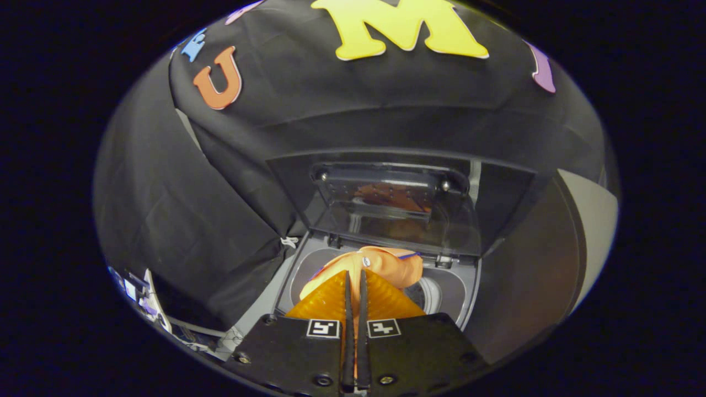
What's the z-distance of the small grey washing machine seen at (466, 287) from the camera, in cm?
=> Roughly 22.6 cm from the viewpoint.
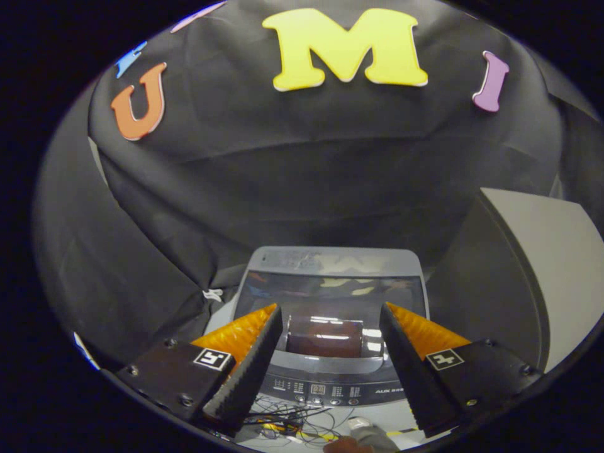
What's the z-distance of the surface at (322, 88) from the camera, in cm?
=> Roughly 37.1 cm from the viewpoint.
